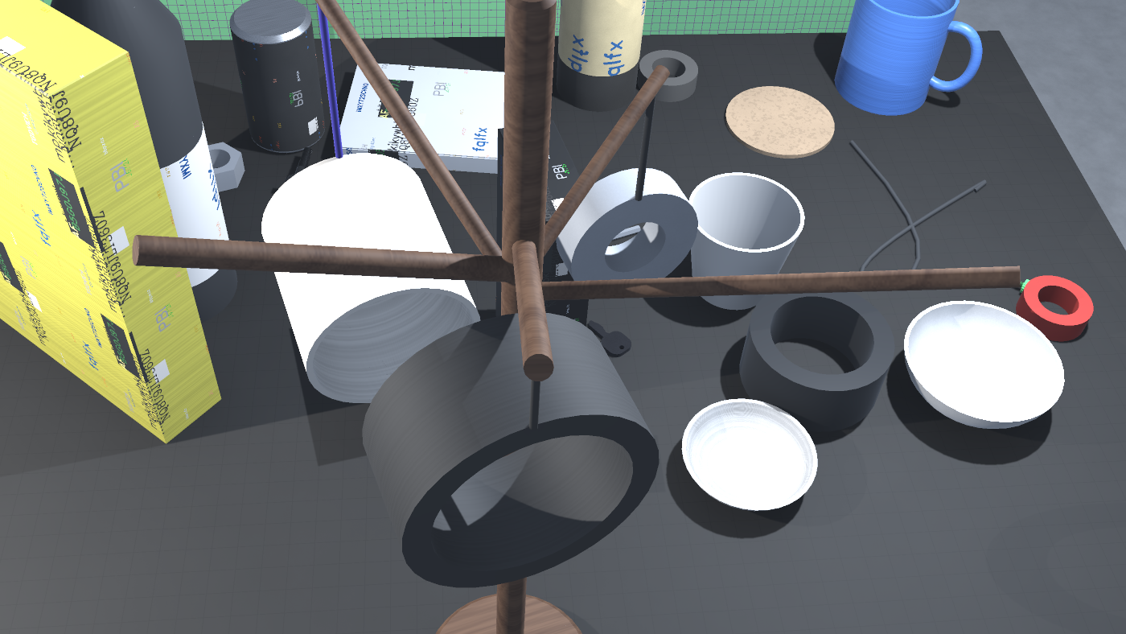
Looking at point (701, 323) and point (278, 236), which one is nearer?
point (278, 236)

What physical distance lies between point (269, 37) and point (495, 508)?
61.6 cm

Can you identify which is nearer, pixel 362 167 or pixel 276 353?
pixel 362 167

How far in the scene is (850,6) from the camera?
1.478 metres

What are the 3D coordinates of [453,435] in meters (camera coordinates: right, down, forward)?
(-0.036, 0.038, 0.384)

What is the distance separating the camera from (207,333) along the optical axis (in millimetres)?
901

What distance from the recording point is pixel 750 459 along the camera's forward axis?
2.765ft

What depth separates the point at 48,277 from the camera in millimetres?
775

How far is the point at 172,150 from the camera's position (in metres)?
0.790

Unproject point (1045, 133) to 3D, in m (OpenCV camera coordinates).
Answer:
(0.455, -0.172, 1.115)

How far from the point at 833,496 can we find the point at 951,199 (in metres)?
0.347

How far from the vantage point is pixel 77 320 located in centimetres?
79.0

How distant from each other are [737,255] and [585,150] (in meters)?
0.238

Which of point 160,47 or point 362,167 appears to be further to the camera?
point 160,47

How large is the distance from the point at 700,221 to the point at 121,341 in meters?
0.442

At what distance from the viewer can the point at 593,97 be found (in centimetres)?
109.3

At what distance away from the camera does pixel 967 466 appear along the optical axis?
853mm
